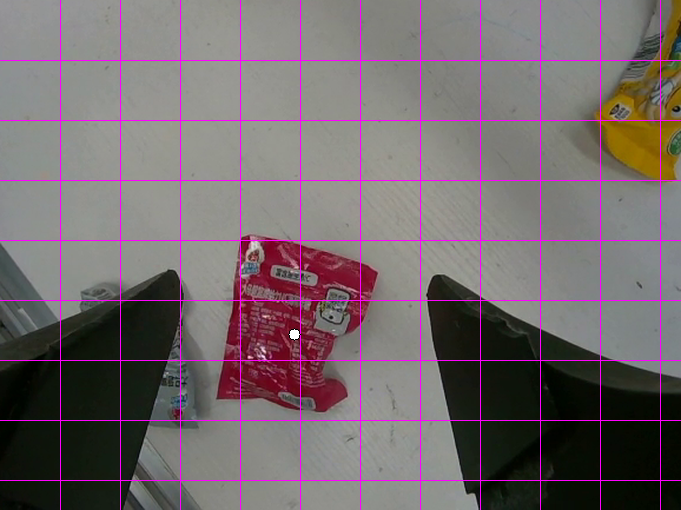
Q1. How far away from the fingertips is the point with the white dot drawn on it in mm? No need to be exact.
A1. 133 millimetres

